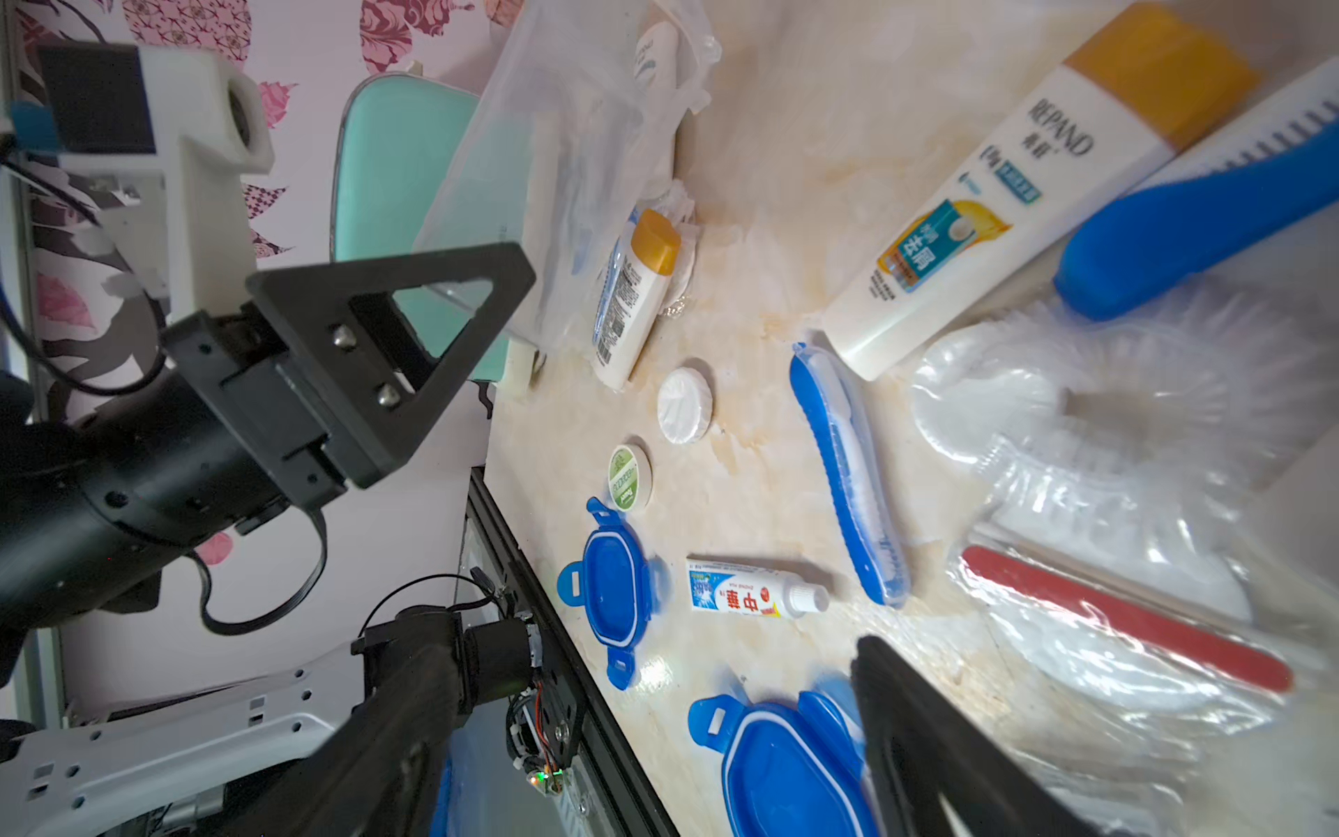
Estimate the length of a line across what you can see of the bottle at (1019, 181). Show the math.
Physical size: about 3.8 cm
Opposite edges: (985, 140), (1064, 234)
Apparent size = sqrt((1064 - 985)^2 + (234 - 140)^2) = 123 px
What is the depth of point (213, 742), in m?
0.320
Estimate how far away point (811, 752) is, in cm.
21.0
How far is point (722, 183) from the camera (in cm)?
29.2
